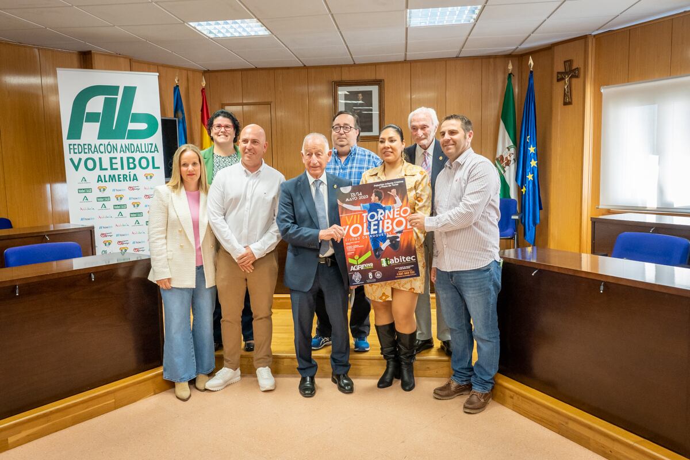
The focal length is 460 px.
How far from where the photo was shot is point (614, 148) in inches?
211

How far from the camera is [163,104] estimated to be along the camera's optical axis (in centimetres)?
652

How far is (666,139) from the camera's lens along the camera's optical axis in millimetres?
4914

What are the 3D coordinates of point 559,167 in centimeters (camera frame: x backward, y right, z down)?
(-581, 269, -79)

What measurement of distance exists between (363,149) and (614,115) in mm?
3800

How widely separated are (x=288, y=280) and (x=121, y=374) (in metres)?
1.18

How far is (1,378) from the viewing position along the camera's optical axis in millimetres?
2314

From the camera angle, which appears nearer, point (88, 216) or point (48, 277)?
point (48, 277)

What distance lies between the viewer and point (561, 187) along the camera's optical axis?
584 cm

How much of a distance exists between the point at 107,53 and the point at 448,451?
599cm

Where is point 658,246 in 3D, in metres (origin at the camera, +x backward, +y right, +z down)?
(-3.00, 2.03, 0.11)

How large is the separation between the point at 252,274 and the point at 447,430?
142 centimetres

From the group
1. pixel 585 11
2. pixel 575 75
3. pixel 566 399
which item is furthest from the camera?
pixel 575 75

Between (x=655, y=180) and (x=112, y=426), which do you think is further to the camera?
(x=655, y=180)

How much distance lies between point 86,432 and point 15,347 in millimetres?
582

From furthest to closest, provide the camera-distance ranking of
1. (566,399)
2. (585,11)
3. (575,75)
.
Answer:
(575,75), (585,11), (566,399)

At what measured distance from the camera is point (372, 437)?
2.38m

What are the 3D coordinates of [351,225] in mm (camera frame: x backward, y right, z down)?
(-2561, 36, -24)

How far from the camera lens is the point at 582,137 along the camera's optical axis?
555cm

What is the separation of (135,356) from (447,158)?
90.1 inches

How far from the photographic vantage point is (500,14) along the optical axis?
4609 millimetres

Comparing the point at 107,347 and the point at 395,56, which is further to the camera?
the point at 395,56

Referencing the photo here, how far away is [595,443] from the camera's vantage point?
2178mm
